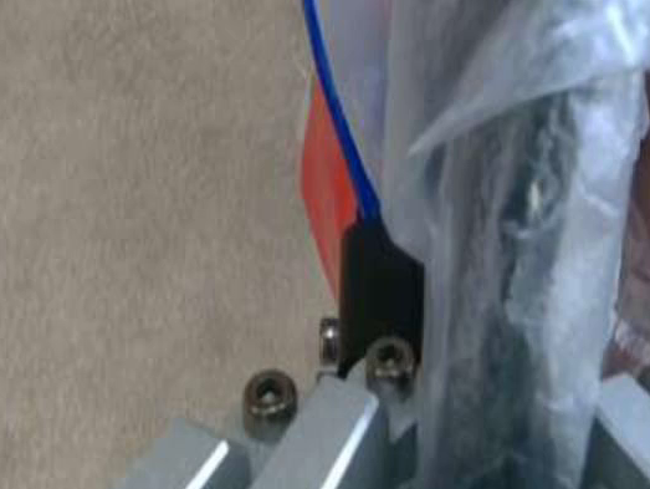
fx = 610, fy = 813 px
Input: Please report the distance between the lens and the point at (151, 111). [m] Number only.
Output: 0.436
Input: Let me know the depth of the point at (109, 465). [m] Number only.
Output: 0.422
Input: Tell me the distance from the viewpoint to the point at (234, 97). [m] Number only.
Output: 0.448
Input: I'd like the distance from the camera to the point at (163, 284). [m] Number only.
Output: 0.433
